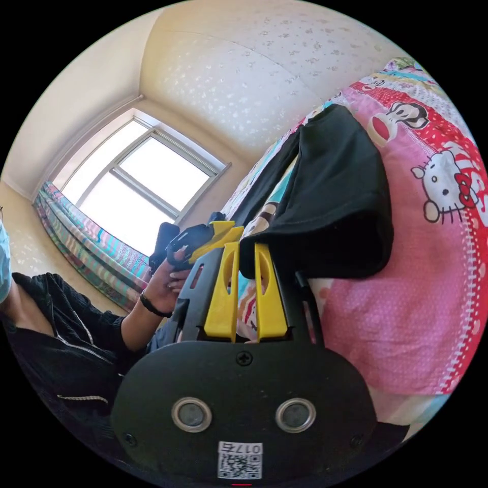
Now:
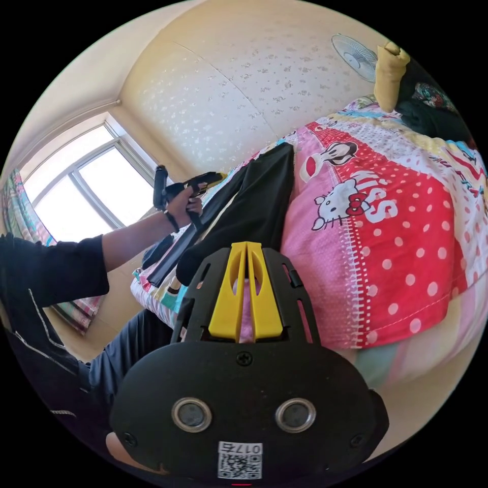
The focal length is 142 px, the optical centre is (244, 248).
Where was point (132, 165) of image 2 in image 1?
[174, 150]
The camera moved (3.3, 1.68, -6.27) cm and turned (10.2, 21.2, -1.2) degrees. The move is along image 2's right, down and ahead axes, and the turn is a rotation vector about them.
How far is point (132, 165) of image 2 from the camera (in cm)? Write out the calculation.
In image 1: (174, 150)
Lens distortion: too large to triangulate
Depth ≈ 151.4 cm
